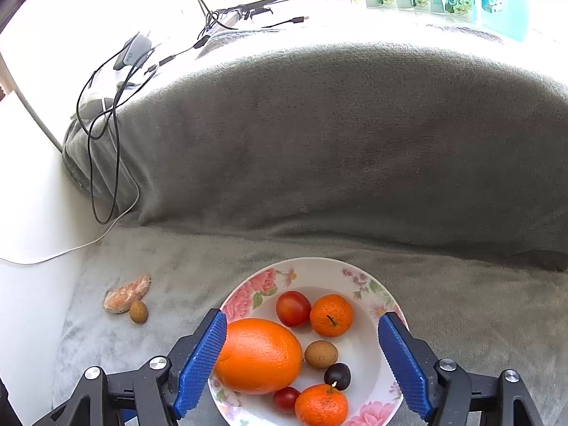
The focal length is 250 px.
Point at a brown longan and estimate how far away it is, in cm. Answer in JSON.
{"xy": [321, 354], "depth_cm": 18.8}
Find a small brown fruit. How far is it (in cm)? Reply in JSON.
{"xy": [139, 311], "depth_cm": 26.1}
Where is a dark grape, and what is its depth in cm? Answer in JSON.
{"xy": [337, 376], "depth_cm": 17.9}
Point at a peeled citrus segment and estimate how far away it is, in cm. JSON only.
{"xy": [127, 295], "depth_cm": 27.5}
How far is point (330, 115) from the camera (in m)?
0.15
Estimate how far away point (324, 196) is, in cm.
23.3
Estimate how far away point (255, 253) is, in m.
0.28
